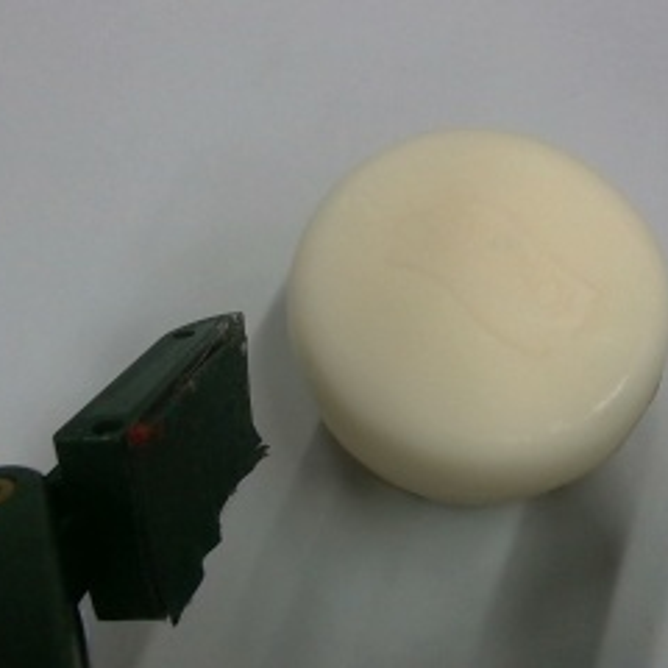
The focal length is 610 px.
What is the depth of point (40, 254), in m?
0.14
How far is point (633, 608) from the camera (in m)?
0.12
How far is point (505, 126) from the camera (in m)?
0.15
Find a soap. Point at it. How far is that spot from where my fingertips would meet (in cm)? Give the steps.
Where the fingertips would meet: pixel (469, 374), depth ≈ 11.4 cm
Soap: pixel (482, 315), depth ≈ 9.5 cm
Forward = object depth − fingertip depth = 9.5 − 11.4 = -1.9 cm
Right of the fingertips ≈ 0.1 cm
Down from the fingertips ≈ -1.0 cm
Distance = √(forward² + right² + down²) = √((-1.9)² + 0.1² + (-1.0)²) = 2.1 cm
